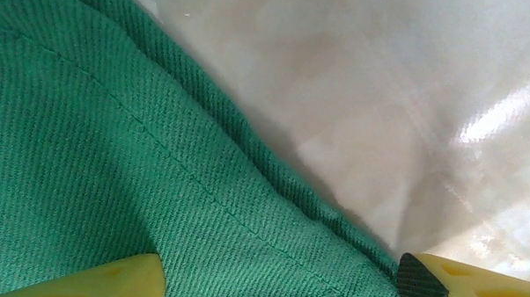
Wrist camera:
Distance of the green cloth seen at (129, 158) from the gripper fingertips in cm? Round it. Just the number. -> 5
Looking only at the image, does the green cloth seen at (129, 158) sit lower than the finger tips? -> no
